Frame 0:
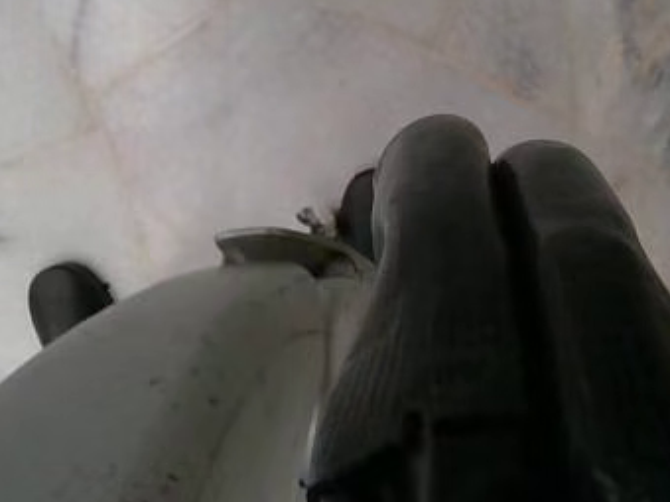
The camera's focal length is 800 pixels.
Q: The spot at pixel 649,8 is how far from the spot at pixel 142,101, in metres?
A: 0.41 meters
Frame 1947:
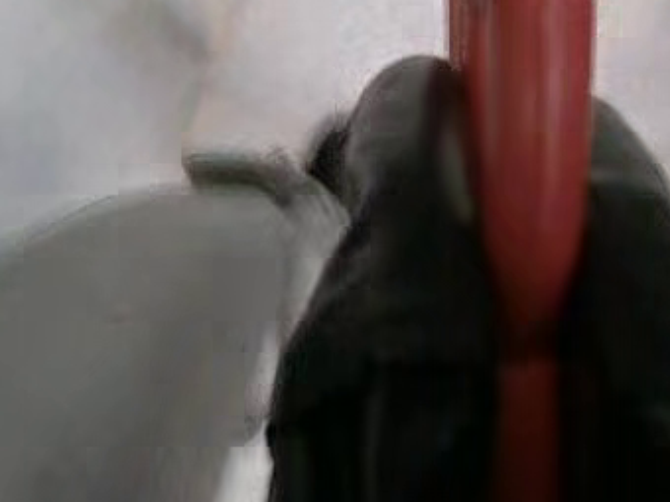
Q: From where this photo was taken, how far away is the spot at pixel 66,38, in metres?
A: 0.64 meters
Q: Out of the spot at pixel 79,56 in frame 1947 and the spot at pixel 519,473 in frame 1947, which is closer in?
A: the spot at pixel 519,473 in frame 1947
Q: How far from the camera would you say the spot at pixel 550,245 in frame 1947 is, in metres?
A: 0.06 meters
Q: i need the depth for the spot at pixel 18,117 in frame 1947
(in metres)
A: 0.66 meters
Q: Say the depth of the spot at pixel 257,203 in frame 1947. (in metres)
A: 0.25 meters
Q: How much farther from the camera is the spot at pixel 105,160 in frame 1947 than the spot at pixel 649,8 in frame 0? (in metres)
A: 0.09 meters
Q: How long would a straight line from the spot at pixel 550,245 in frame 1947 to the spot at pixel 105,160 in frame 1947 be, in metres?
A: 0.63 meters
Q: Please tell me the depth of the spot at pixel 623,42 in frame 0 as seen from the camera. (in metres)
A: 0.58 meters
